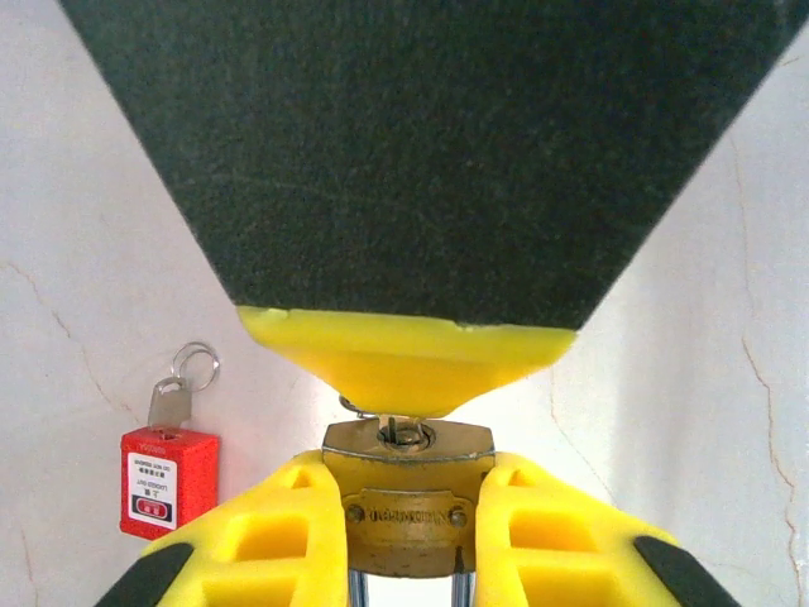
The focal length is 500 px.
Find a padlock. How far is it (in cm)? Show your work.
Location: (170, 462)
Edge pixels: (121, 457), (217, 459)
Apparent span = sqrt((217 - 121)^2 + (459 - 457)^2) = 96 px
Real span: about 4.2 cm
Depth = focal length * real span / apparent span = 500 * 4.2 / 96 = 21.9 cm
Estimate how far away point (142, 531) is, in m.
0.22
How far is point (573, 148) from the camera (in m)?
0.04
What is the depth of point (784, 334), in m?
0.16
